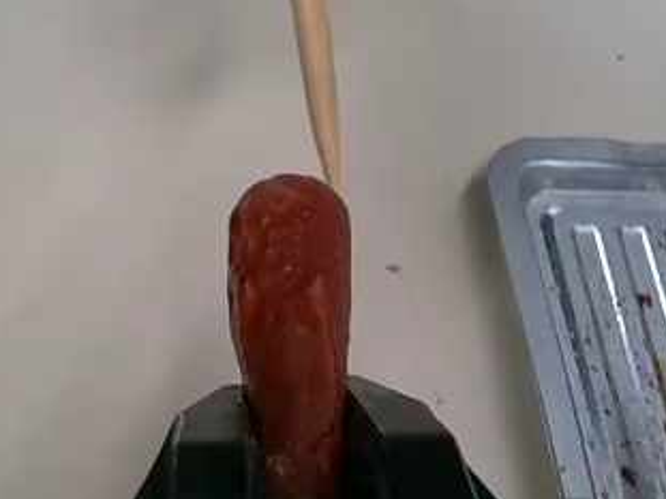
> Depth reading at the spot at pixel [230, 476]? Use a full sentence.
As far as I can tell, the spot at pixel [230, 476] is 6.8 centimeters from the camera.
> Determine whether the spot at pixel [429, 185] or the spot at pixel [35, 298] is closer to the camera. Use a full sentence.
Looking at the spot at pixel [429, 185] and the spot at pixel [35, 298], the camera sits closer to the spot at pixel [35, 298].
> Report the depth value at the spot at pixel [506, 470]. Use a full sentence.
The picture puts the spot at pixel [506, 470] at a depth of 18.4 centimeters.
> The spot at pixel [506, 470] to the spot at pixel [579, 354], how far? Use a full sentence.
Between the spot at pixel [506, 470] and the spot at pixel [579, 354], the distance is 3.4 centimeters.
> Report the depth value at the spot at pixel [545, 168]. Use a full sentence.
The depth of the spot at pixel [545, 168] is 21.9 centimeters.
